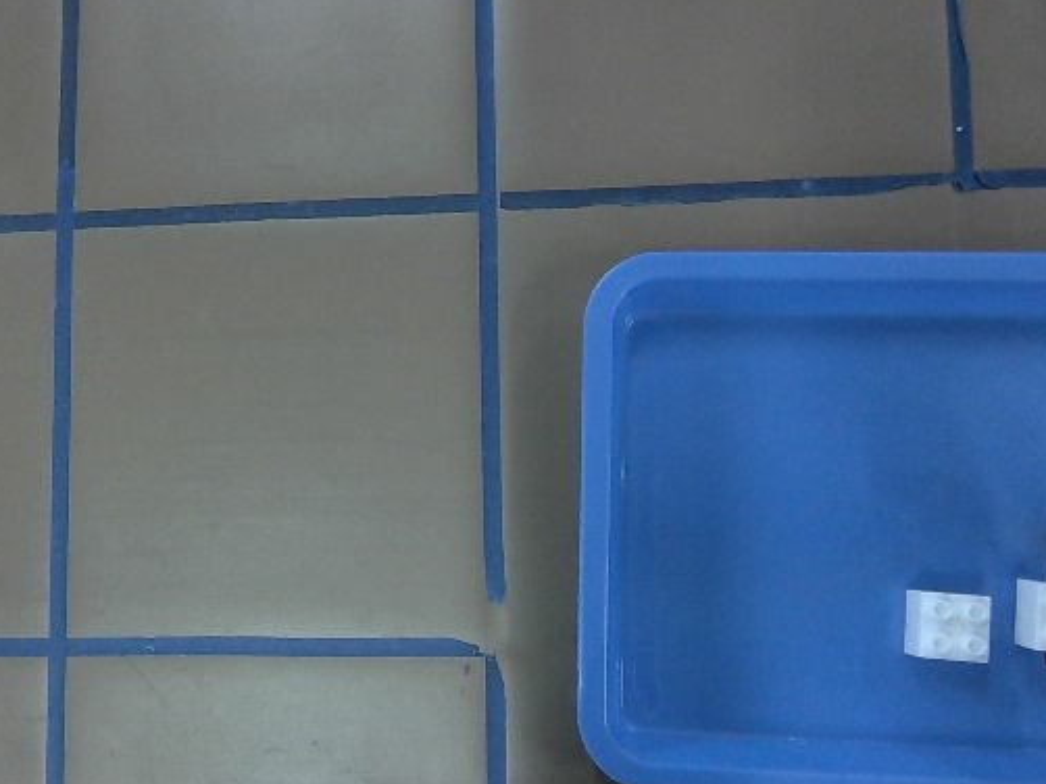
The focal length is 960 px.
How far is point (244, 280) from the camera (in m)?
0.54
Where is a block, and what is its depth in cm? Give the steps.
Pixel: (944, 622)
Endpoints: (946, 659), (949, 592)
Apparent size = sqrt((949 - 946)^2 + (659 - 592)^2) = 67 px
Physical size ≈ 3.2 cm
Distance from the camera = focal length * physical size / apparent size = 960 * 3.2 / 67 = 45.9 cm
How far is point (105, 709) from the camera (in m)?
0.53
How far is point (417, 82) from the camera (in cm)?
53.9
